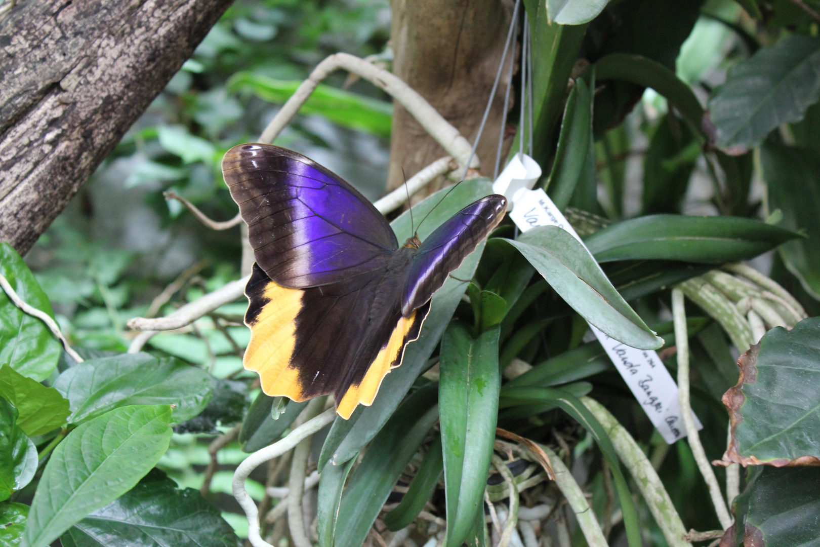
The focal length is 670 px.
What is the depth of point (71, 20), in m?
0.29
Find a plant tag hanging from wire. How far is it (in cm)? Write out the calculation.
Location: (621, 354)
Opposite edges: (507, 165), (682, 435)
Size in pixels = √((682 − 507)² + (435 − 165)²) = 322 px
Physical size ≈ 13.7 cm
Distance from the camera = focal length × physical size ÷ size in pixels = 670 × 13.7 ÷ 322 = 28.5 cm
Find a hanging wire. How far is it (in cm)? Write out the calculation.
Location: (506, 102)
Opposite edges: (496, 177), (516, 11)
Size in pixels = √((516 − 496)² + (177 − 11)²) = 167 px
Physical size ≈ 7.3 cm
Distance from the camera = focal length × physical size ÷ size in pixels = 670 × 7.3 ÷ 167 = 29.3 cm
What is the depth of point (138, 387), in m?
0.28
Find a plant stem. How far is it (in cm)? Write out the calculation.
Location: (686, 411)
Opposite edges: (671, 290), (723, 526)
Size in pixels = √((723 − 671)² + (526 − 290)²) = 242 px
Physical size ≈ 10.1 cm
Distance from the camera = focal length × physical size ÷ size in pixels = 670 × 10.1 ÷ 242 = 28.0 cm
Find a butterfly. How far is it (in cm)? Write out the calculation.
Location: (335, 276)
Opposite edges: (274, 146), (379, 385)
Size in pixels = √((379 − 274)² + (385 − 146)²) = 261 px
Physical size ≈ 10.0 cm
Distance from the camera = focal length × physical size ÷ size in pixels = 670 × 10.0 ÷ 261 = 25.7 cm
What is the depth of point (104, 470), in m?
0.22
